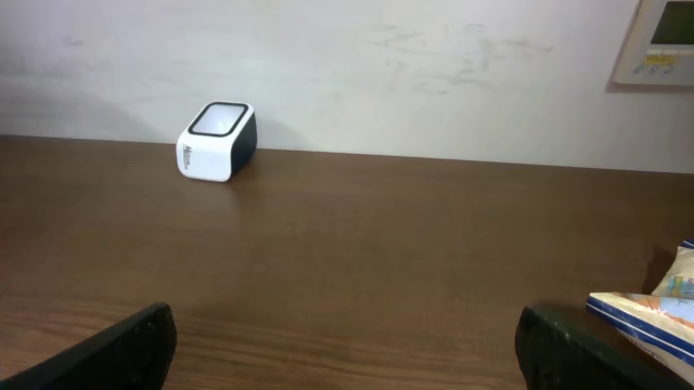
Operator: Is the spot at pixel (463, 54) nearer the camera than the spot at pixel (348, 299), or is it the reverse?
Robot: the spot at pixel (348, 299)
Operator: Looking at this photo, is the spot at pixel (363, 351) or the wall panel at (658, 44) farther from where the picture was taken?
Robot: the wall panel at (658, 44)
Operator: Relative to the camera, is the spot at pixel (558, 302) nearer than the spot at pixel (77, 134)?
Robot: yep
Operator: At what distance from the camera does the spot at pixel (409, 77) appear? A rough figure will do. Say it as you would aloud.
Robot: fifty-six centimetres
